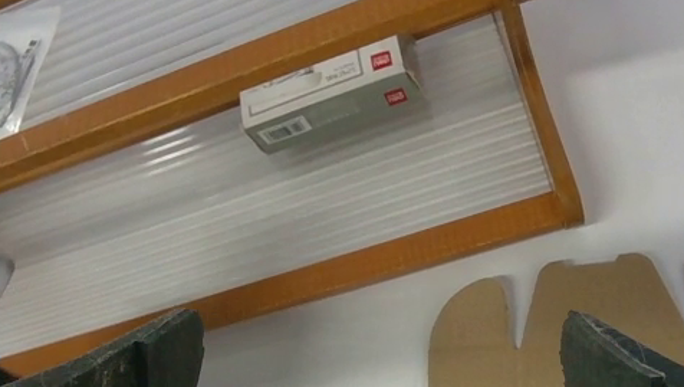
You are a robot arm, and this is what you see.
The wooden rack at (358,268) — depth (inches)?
Close to 14.9 inches.
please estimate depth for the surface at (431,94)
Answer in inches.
16.8 inches or so.
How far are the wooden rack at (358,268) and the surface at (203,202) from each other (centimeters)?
They're about 13.9 centimeters apart.
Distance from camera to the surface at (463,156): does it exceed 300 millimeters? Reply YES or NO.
YES
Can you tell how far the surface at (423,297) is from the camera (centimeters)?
The camera is 36.1 centimeters from the surface at (423,297).
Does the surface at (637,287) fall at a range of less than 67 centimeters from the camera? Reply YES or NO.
YES
